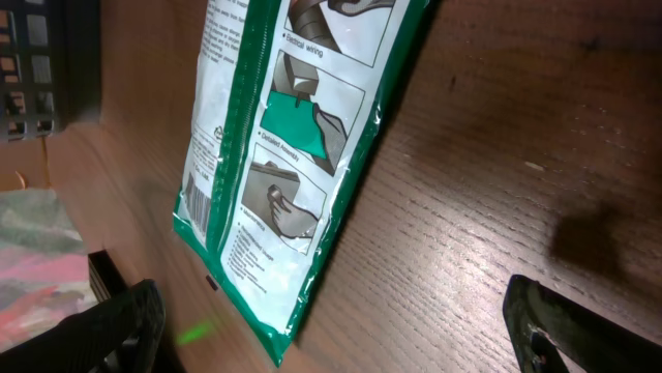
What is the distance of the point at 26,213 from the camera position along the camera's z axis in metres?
0.718

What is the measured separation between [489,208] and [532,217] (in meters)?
0.013

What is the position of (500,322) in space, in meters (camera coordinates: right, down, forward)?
(0.061, 0.049, 0.118)

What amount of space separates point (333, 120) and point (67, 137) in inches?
22.48

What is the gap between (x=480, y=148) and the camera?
11.3cm

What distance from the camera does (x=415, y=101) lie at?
12.6 centimetres

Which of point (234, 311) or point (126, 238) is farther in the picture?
point (126, 238)

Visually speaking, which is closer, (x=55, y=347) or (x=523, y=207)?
(x=55, y=347)

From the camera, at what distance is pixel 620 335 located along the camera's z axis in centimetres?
6.3

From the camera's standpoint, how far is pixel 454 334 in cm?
13.0

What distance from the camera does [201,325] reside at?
0.967 feet

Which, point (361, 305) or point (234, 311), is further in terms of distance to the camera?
point (234, 311)

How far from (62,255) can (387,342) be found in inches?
37.16

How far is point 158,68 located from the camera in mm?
269

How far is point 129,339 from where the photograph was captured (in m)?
0.081

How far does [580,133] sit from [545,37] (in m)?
0.029

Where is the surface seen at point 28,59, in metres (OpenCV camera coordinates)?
(-0.282, -0.118, 0.313)

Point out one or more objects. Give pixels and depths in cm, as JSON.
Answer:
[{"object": "packet", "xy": [295, 135], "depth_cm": 15.6}]
